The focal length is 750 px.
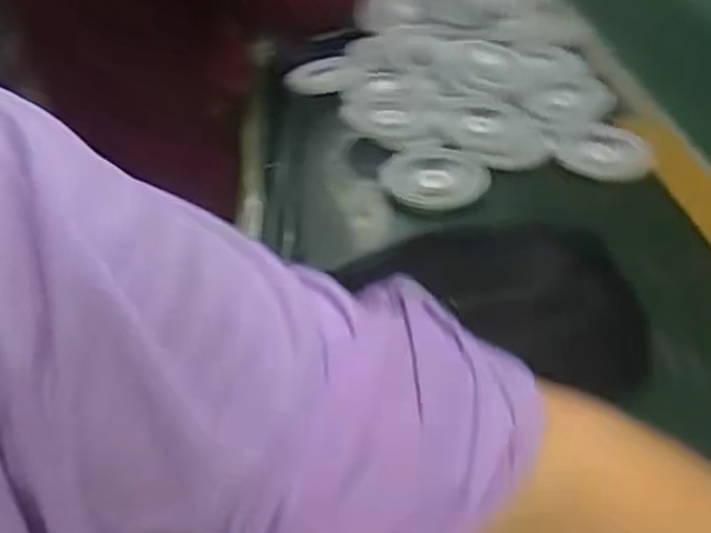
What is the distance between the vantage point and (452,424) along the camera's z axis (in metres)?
0.222

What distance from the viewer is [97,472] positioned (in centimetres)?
19.6

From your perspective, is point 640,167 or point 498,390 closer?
point 498,390

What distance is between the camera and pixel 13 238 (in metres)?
0.169

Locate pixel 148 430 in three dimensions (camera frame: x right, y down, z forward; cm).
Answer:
(-5.3, 4.2, 19.2)

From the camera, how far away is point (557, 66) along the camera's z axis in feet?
2.597

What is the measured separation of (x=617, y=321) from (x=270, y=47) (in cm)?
55.8

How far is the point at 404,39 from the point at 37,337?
0.723 meters

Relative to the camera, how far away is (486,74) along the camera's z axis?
0.744 metres

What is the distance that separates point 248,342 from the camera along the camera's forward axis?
0.664 ft

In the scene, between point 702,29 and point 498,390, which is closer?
point 498,390

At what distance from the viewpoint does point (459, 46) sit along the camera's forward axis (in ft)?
2.593

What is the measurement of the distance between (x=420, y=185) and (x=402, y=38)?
25.7 centimetres

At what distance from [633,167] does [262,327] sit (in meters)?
0.543

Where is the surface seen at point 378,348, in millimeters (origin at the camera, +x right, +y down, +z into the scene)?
(7, 24, 224)

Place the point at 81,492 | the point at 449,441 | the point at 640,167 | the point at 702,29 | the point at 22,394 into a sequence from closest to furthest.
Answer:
the point at 22,394 → the point at 81,492 → the point at 449,441 → the point at 640,167 → the point at 702,29

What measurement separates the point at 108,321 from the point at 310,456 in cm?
6.5

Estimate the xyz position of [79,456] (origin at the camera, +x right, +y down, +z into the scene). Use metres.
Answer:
(-0.070, 0.048, 0.189)

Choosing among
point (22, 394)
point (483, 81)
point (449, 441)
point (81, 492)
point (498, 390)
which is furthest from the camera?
point (483, 81)

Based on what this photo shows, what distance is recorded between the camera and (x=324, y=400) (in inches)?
8.14

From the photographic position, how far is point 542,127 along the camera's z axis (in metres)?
0.716

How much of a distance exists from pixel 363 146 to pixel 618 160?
0.234 metres
